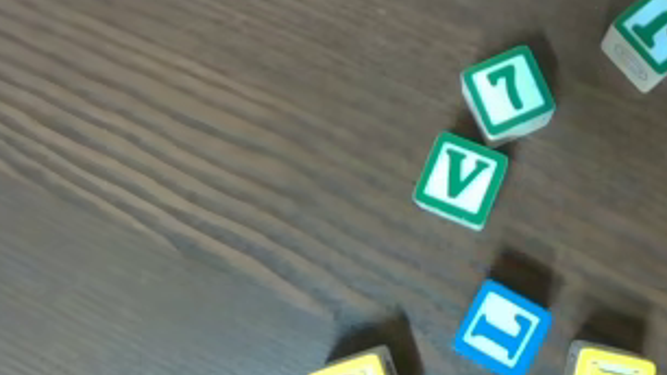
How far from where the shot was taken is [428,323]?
0.989 ft

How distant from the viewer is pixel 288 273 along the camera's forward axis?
0.317 metres

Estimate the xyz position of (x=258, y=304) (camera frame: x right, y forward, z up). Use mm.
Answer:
(-31, 318, -51)

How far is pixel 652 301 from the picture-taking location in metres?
0.283

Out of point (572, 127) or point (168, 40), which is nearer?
point (572, 127)

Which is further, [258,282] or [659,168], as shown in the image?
[258,282]

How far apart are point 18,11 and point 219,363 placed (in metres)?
0.188

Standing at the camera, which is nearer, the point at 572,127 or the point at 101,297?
the point at 572,127

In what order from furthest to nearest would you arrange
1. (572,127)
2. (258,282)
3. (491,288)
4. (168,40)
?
(168,40) > (258,282) > (572,127) > (491,288)

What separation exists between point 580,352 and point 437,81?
13.2cm

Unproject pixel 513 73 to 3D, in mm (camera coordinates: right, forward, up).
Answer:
(72, 276, 46)

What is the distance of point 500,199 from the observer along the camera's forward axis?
0.988 ft

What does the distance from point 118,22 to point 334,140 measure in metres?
0.115

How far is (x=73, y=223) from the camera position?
339 millimetres

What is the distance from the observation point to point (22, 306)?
1.114 ft

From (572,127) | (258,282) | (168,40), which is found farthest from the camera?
(168,40)

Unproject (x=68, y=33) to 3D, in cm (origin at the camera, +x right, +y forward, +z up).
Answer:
(-11.9, 35.1, 7.0)

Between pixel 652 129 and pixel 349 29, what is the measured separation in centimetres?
14.2

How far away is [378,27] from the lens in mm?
321

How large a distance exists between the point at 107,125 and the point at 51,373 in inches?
4.39

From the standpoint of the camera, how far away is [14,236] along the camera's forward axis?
34.4cm

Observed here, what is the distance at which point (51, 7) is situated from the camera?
13.95 inches

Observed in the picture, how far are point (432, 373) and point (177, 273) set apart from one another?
0.393 ft
